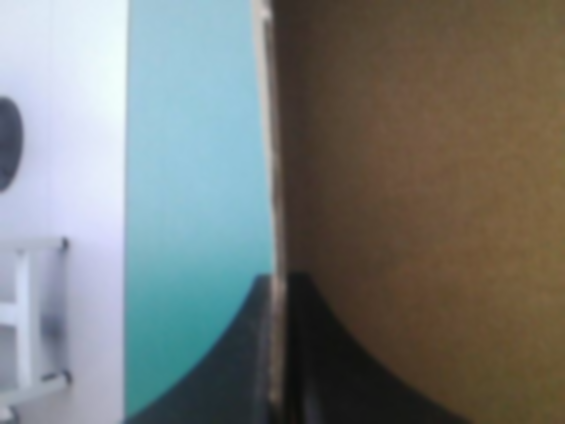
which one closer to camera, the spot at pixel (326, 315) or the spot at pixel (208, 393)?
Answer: In this photo, of the spot at pixel (326, 315) and the spot at pixel (208, 393), the one closer to the camera is the spot at pixel (208, 393).
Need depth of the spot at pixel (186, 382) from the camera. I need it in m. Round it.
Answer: From the viewpoint of this photo, the spot at pixel (186, 382) is 0.07 m away.
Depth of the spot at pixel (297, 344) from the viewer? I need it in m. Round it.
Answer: The spot at pixel (297, 344) lies at roughly 0.09 m from the camera.
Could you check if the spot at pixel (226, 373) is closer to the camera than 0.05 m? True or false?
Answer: false
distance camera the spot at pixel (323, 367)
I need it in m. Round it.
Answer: Relative to the camera, the spot at pixel (323, 367) sits at a depth of 0.07 m.
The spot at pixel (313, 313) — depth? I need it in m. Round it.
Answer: Looking through the camera, the spot at pixel (313, 313) is about 0.09 m away.
